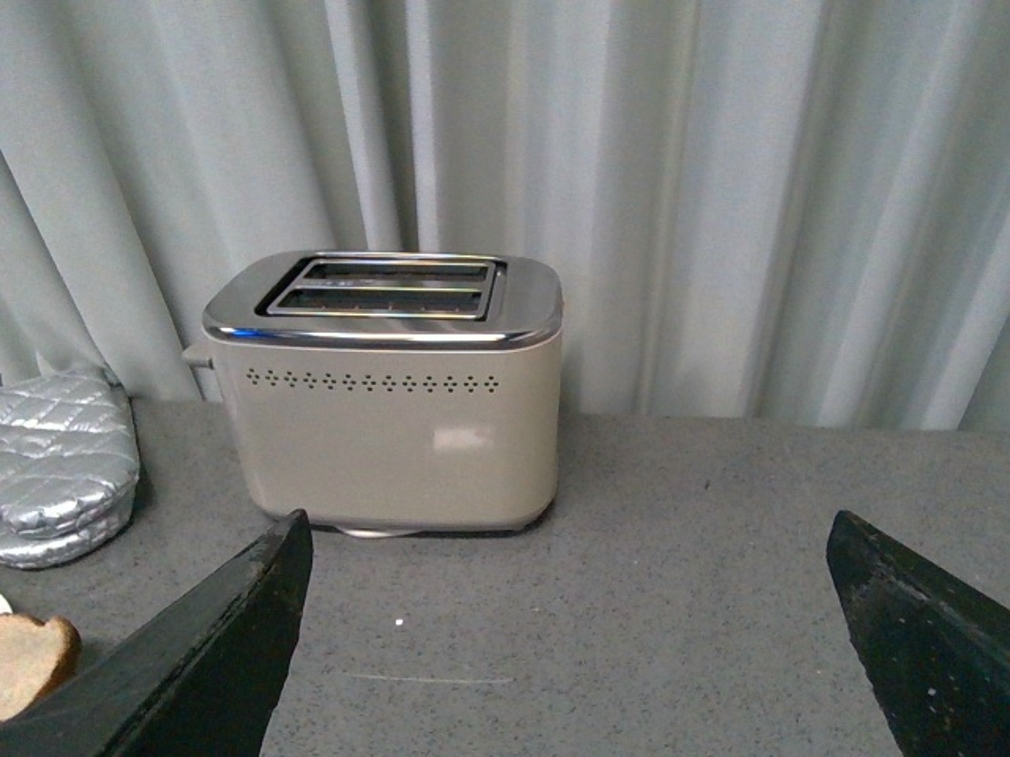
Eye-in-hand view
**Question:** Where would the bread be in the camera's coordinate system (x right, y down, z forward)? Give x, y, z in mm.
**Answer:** -269, 153, 360

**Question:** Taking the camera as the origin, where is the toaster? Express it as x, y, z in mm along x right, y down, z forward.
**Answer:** -75, -4, 410

